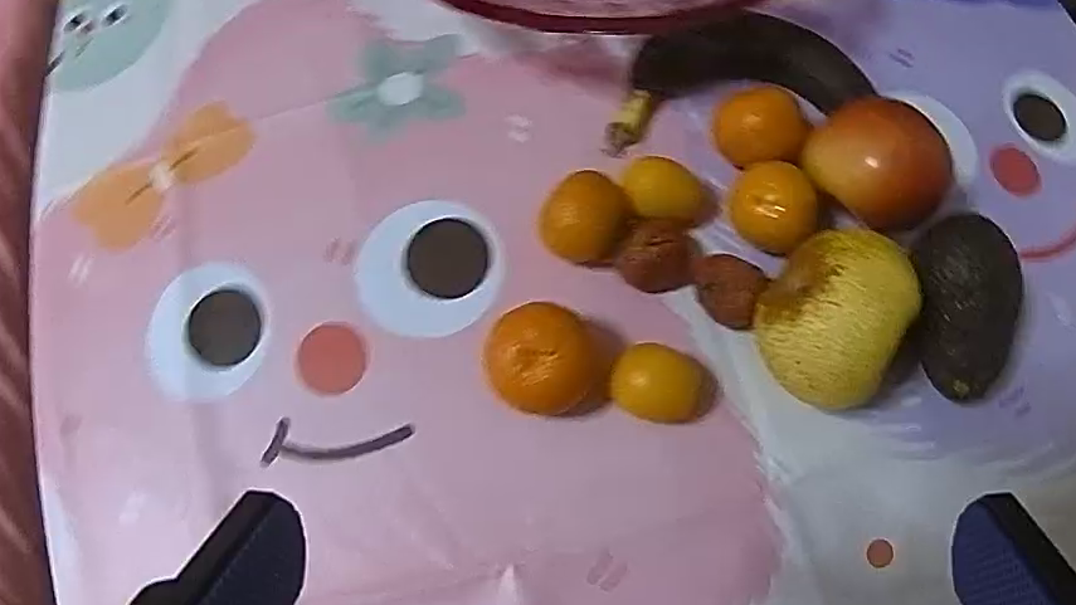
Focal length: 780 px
- Before I do anything, I need to know how wide the small orange @ 544,362 is. Roughly is fine.
- 2 in
- quick check: the cartoon-face cloth @ 117,204 or the small orange @ 544,362 closer to cam?
- the small orange
- At what distance from the camera does the dark avocado @ 970,272 appear? Roughly is fine.
- 12 in
